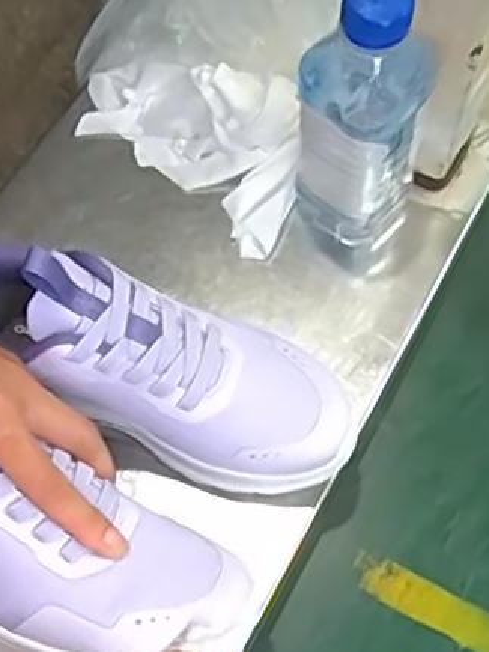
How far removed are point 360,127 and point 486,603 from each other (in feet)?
0.82

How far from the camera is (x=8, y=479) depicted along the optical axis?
35.6cm

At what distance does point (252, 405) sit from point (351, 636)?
0.13m

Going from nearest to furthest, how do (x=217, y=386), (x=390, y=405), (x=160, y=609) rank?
(x=160, y=609), (x=217, y=386), (x=390, y=405)

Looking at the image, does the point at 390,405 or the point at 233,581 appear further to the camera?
the point at 390,405

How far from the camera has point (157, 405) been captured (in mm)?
398

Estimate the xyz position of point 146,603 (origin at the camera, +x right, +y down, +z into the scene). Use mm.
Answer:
(-41, 115, 357)

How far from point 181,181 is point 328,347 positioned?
141mm

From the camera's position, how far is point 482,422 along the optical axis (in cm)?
47.8

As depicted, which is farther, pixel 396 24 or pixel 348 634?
pixel 348 634

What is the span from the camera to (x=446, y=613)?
44.0cm

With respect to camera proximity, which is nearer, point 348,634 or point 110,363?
point 110,363

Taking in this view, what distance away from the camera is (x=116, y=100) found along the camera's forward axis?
0.55 m

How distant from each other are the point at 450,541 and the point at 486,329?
0.414 ft

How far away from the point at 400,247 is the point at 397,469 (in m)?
0.14

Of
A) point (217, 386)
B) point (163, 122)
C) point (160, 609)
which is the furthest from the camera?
point (163, 122)

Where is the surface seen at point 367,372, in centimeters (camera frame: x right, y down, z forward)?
(6.7, 2.5, 46.8)

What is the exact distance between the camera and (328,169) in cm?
45.8

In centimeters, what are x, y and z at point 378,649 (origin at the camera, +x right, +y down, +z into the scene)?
(6.7, 16.1, 42.8)

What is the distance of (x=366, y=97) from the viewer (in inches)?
16.09

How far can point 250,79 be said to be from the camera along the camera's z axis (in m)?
0.52

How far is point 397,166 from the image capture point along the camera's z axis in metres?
0.45

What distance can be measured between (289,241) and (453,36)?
0.15 m
